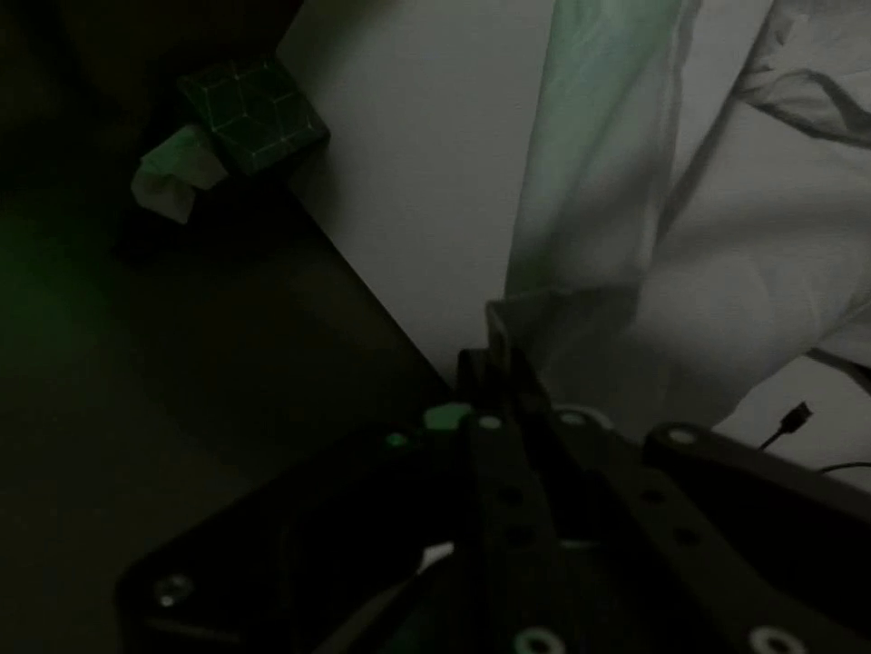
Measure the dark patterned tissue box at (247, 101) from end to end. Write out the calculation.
True span ≈ 11.3 cm
Edges: (220, 63), (288, 158)
Span in pixels = √((288 - 220)² + (158 - 63)²) = 117 px
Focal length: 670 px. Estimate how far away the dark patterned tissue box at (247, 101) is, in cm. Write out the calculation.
Distance = focal length × true span / span in pixels = 670 × 11.3 / 117 = 64.7 cm
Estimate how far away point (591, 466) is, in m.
0.111
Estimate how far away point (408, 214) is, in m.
0.715
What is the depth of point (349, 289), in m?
0.805
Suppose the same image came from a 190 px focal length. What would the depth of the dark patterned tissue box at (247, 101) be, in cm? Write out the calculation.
Distance = focal length × true span / span in pixels = 190 × 11.3 / 117 = 18.4 cm
